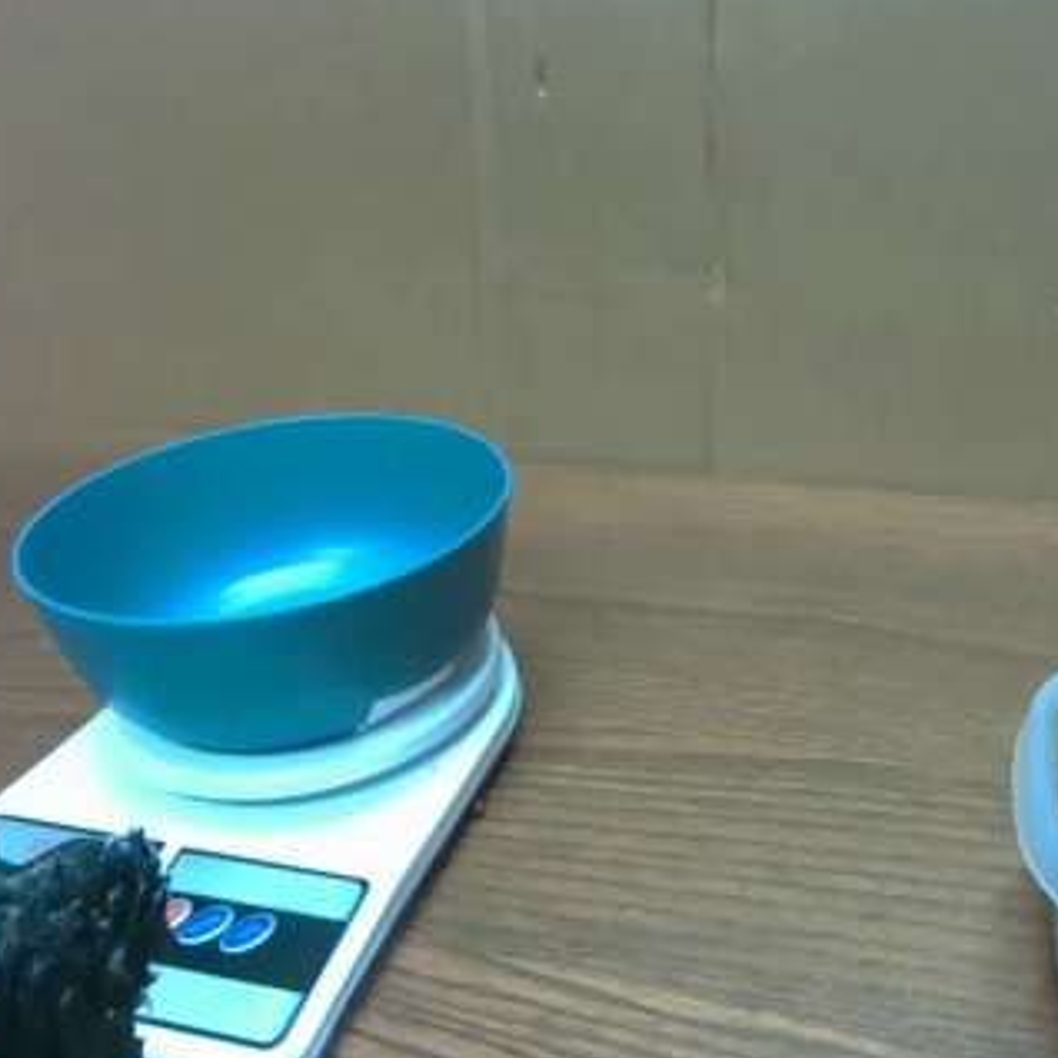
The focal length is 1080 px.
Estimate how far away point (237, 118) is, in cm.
65.5
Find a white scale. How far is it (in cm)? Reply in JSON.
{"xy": [304, 836], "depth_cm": 34.1}
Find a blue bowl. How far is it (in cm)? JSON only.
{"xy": [257, 573], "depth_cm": 45.1}
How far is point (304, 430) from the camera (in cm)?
45.4
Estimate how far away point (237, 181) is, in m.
0.67
